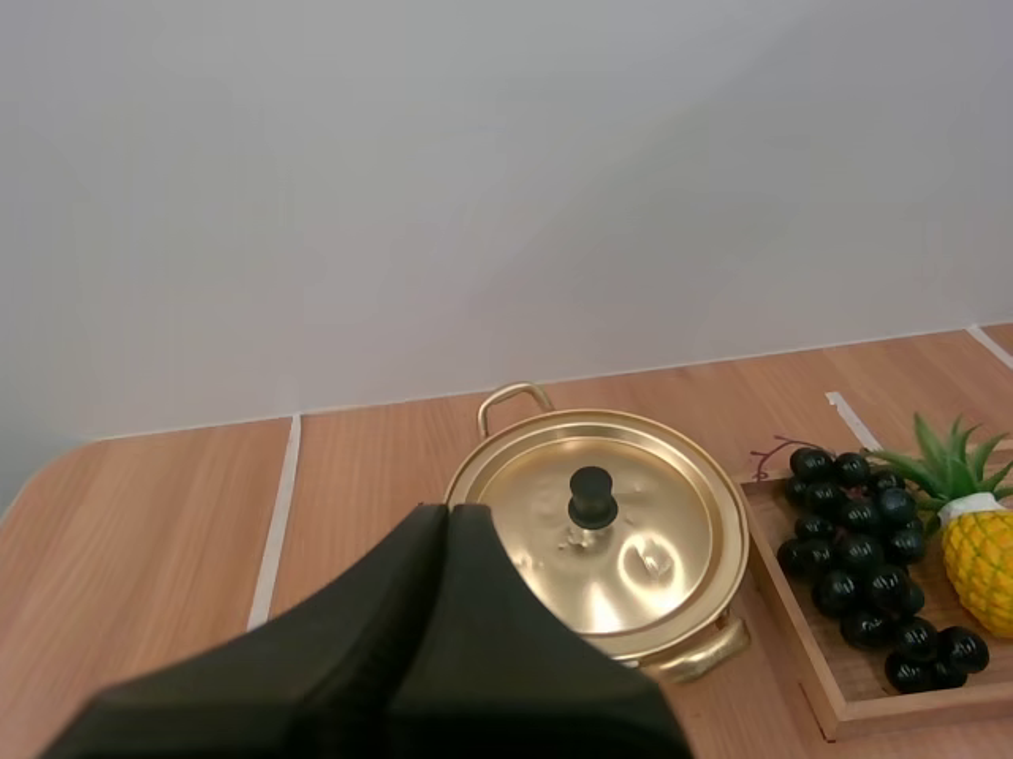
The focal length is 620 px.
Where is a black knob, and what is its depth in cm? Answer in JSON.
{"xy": [591, 494], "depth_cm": 32.5}
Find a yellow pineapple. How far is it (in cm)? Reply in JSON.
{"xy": [982, 554], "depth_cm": 32.8}
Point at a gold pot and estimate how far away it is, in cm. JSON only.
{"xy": [602, 530], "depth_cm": 33.3}
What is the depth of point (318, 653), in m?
0.063
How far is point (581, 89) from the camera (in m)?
0.389
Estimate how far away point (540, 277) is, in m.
0.476
